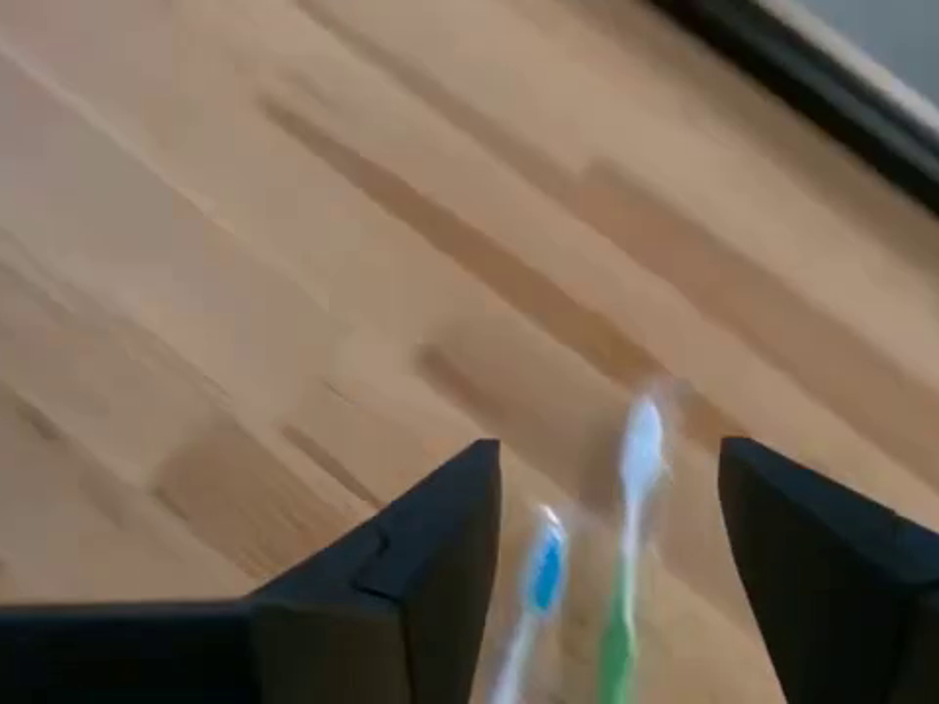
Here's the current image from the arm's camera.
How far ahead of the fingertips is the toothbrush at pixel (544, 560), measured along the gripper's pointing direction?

3.4 inches.

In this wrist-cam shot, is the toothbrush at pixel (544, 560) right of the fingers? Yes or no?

No.

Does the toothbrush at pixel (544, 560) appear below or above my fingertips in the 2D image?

Below.

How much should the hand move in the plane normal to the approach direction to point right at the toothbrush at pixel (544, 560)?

0.6 inches to the left; 3.6 inches down.

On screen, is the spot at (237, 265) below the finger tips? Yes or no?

No.

